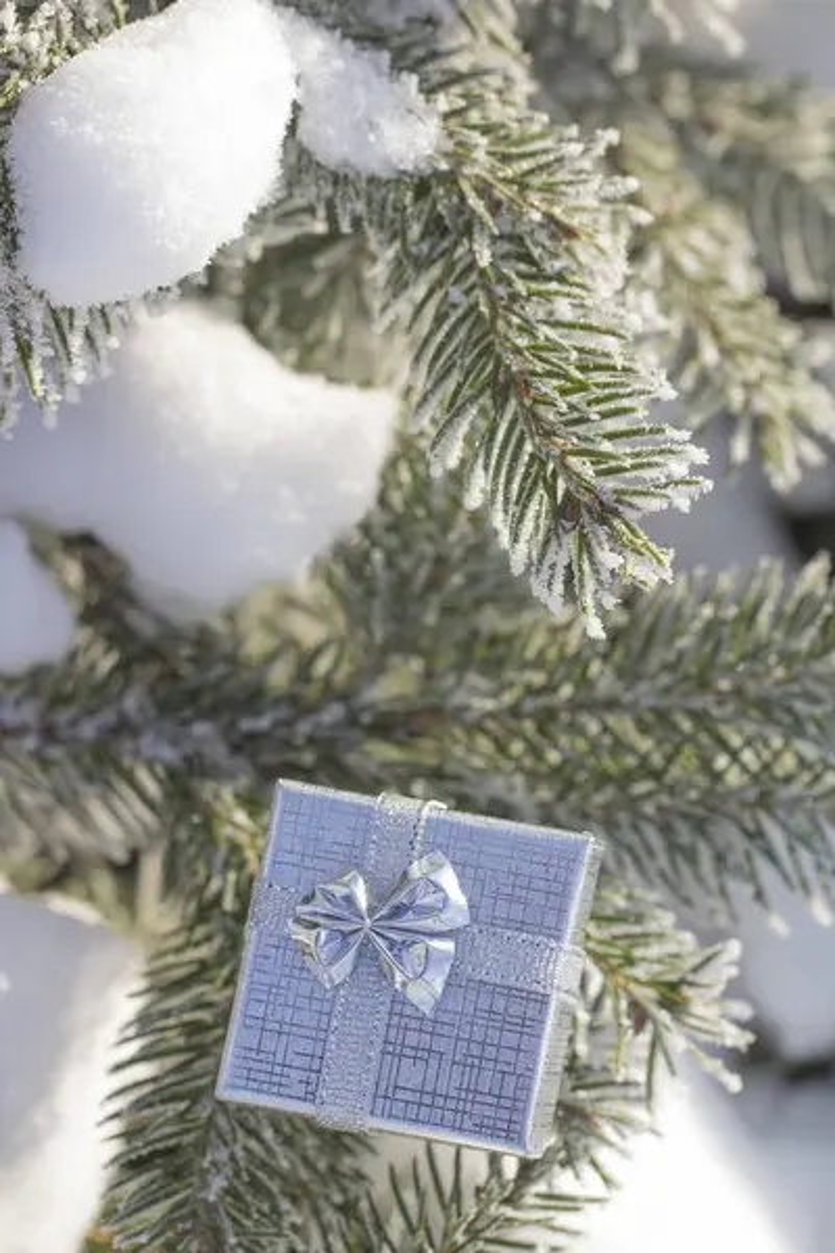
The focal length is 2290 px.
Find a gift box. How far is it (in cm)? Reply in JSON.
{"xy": [410, 970], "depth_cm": 35.4}
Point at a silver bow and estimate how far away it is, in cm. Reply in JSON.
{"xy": [387, 928], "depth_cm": 35.4}
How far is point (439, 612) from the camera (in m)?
0.422
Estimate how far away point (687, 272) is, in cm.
41.6
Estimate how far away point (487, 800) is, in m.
0.398
